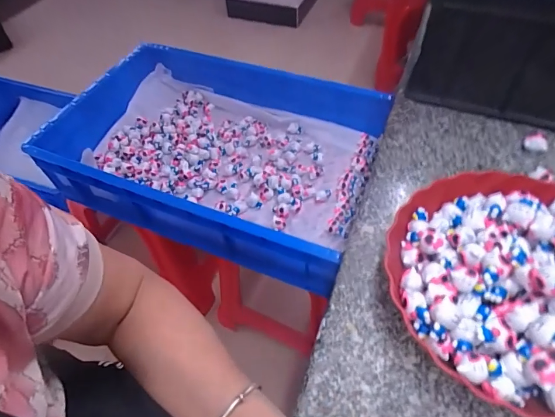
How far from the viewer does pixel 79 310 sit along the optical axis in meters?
0.262

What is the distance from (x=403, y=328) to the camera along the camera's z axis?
36.0 cm

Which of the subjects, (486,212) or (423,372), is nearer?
(423,372)

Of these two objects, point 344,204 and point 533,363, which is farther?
point 344,204

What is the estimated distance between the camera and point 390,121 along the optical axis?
54.9 centimetres

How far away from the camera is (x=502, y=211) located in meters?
0.380

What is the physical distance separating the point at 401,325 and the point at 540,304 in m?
0.116

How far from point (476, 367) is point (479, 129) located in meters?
0.359

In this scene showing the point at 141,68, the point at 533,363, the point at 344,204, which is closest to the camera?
the point at 533,363

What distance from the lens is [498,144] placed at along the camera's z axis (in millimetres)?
501

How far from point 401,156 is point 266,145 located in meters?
0.380

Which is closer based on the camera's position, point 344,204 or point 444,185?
point 444,185

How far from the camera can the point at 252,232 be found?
1.859 ft

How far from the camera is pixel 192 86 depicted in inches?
37.01

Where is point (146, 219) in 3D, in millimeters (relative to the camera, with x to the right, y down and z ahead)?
(-247, 20, 705)

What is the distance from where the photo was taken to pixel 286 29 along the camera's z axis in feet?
7.491

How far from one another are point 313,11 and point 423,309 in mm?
2070

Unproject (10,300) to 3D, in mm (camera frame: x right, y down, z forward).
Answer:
(-143, 49, 200)

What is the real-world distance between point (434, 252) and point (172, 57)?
2.607 ft

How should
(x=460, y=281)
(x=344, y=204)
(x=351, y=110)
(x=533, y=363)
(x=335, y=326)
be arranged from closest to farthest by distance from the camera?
1. (x=533, y=363)
2. (x=460, y=281)
3. (x=335, y=326)
4. (x=344, y=204)
5. (x=351, y=110)

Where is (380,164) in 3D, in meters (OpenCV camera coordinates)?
(0.134, -0.058, 0.488)

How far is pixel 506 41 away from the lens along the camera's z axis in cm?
47.1

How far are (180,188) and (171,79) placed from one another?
0.361 metres
